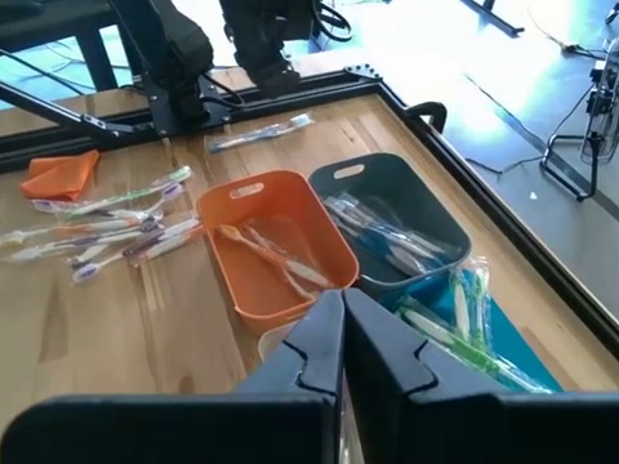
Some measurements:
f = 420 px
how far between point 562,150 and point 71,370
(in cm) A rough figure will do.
It's about 227 cm.
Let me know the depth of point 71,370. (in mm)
Somewhere near 459 mm.
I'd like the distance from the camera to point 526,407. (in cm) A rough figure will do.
Maybe 3 cm.
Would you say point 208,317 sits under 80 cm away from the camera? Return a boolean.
true
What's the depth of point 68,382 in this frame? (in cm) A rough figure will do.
Looks like 45 cm.
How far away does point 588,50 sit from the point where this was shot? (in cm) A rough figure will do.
Somewhere near 271 cm.
